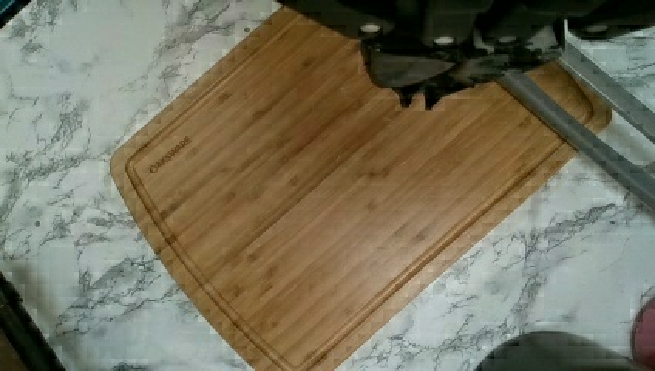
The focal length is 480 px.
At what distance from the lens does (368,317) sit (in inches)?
17.14

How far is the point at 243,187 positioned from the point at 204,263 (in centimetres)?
8.0

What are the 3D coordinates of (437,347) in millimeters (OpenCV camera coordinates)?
(95, 153, 440)

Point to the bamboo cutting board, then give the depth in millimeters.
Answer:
[348,209], 446 millimeters

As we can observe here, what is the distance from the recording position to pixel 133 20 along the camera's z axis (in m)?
0.493

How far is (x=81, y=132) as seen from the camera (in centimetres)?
48.5

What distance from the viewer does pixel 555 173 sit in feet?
1.476

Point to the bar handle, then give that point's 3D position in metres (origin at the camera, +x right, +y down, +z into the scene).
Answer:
(570, 132), at (0.206, -0.043, 0.419)

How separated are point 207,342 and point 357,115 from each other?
256 mm

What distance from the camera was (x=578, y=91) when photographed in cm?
43.8

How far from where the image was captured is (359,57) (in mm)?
464

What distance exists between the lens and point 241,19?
18.96 inches

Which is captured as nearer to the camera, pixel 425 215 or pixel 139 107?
pixel 425 215

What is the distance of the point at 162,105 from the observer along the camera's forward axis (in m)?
0.479

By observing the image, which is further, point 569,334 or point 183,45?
point 183,45

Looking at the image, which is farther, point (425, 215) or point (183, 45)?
point (183, 45)

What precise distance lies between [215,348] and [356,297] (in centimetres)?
14.0

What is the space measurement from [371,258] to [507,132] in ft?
0.562

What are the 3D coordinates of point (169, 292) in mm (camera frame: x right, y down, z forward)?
(-158, 107, 457)
